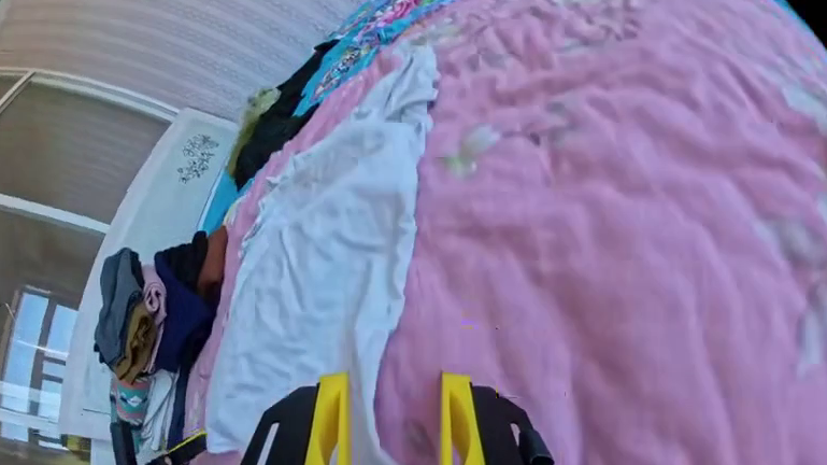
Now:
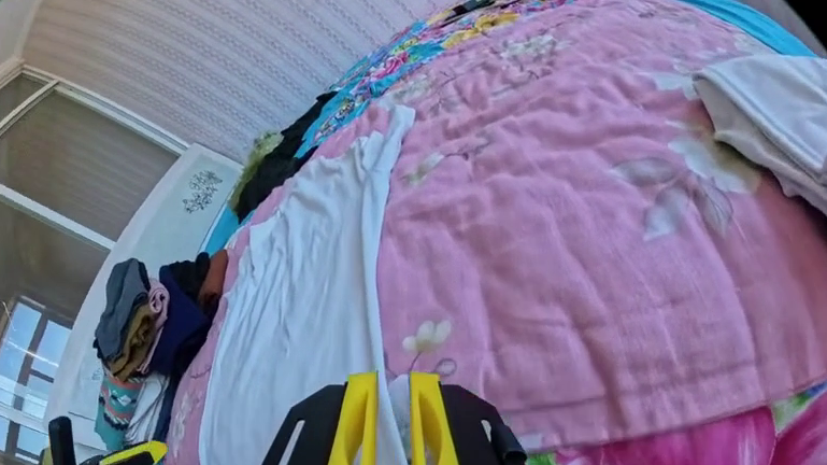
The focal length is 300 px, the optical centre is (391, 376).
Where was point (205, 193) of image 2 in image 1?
[201, 159]
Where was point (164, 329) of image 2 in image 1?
[164, 326]
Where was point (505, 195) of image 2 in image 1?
[614, 230]
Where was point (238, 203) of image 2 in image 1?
[235, 169]
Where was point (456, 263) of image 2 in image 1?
[536, 330]
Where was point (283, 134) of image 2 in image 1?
[280, 89]
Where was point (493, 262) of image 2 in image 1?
[597, 345]
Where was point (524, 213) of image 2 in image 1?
[646, 275]
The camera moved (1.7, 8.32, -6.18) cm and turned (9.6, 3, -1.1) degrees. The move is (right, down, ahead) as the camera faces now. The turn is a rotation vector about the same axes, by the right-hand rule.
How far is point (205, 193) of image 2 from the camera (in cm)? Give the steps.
Same point in image 1: (201, 159)
Lens distortion: too large to triangulate
Estimated depth ≈ 126.2 cm
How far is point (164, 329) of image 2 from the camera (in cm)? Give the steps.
Same point in image 1: (164, 326)
Lens distortion: too large to triangulate
Estimated depth ≈ 58.7 cm
